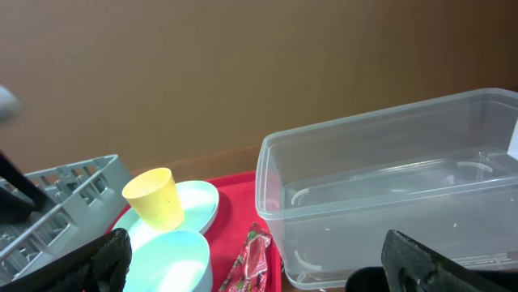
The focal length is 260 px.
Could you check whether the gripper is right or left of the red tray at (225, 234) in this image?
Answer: right
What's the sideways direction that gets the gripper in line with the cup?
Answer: left
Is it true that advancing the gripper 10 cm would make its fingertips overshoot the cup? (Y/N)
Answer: N
